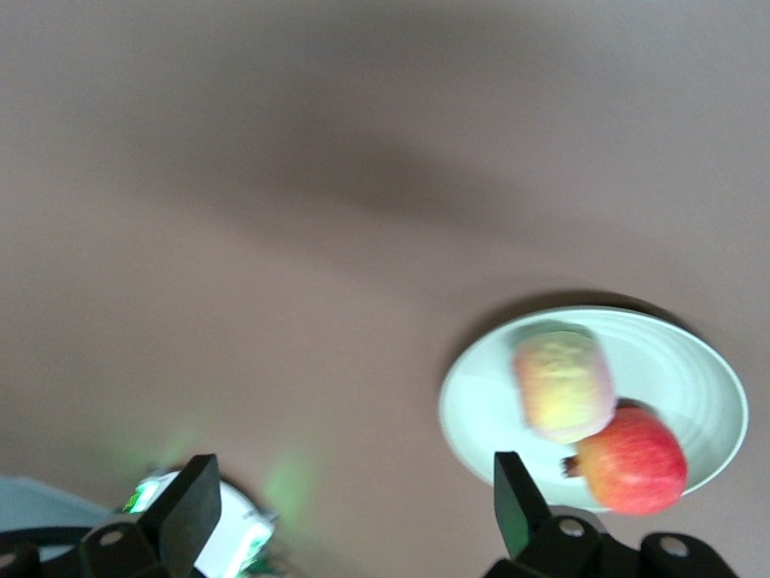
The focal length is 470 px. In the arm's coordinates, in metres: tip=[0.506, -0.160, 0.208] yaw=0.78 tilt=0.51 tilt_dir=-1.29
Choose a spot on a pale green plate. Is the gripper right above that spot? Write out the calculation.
Pale green plate: pixel (697, 372)
Spot straight below the gripper: (445, 221)
Error right in the image ~ 0.198 m
Error up in the image ~ -0.100 m
Image right, in the arm's axes = (cos(yaw), sin(yaw)) = (cos(0.78), sin(0.78)) = (0.711, 0.703)
Image up, in the arm's axes = (-sin(yaw), cos(yaw)) = (-0.703, 0.711)
Move = error right * image right + error up * image up = 0.198 * (0.711, 0.703) + (-0.100) * (-0.703, 0.711) = (0.211, 0.068) m
Target = tip + move = (0.506, -0.160) + (0.211, 0.068) = (0.717, -0.092) m
Distance to move = sqrt(0.211**2 + 0.068**2) = 0.222 m
Lined up (within 0.02 m)? 0.222 >= 0.02, so no
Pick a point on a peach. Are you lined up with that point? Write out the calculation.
Peach: pixel (562, 382)
Spot straight below the gripper: (445, 221)
Error right in the image ~ 0.093 m
Error up in the image ~ -0.079 m
Image right, in the arm's axes = (cos(yaw), sin(yaw)) = (cos(0.78), sin(0.78)) = (0.711, 0.703)
Image up, in the arm's axes = (-sin(yaw), cos(yaw)) = (-0.703, 0.711)
Move = error right * image right + error up * image up = 0.093 * (0.711, 0.703) + (-0.079) * (-0.703, 0.711) = (0.122, 0.009) m
Target = tip + move = (0.506, -0.160) + (0.122, 0.009) = (0.628, -0.151) m
Distance to move = sqrt(0.122**2 + 0.009**2) = 0.122 m
Lined up (within 0.02 m)? 0.122 >= 0.02, so no
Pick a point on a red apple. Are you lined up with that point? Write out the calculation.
Red apple: pixel (629, 460)
Spot straight below the gripper: (445, 221)
Error right in the image ~ 0.153 m
Error up in the image ~ -0.146 m
Image right, in the arm's axes = (cos(yaw), sin(yaw)) = (cos(0.78), sin(0.78)) = (0.711, 0.703)
Image up, in the arm's axes = (-sin(yaw), cos(yaw)) = (-0.703, 0.711)
Move = error right * image right + error up * image up = 0.153 * (0.711, 0.703) + (-0.146) * (-0.703, 0.711) = (0.211, 0.004) m
Target = tip + move = (0.506, -0.160) + (0.211, 0.004) = (0.717, -0.156) m
Distance to move = sqrt(0.211**2 + 0.004**2) = 0.211 m
Lined up (within 0.02 m)? 0.211 >= 0.02, so no
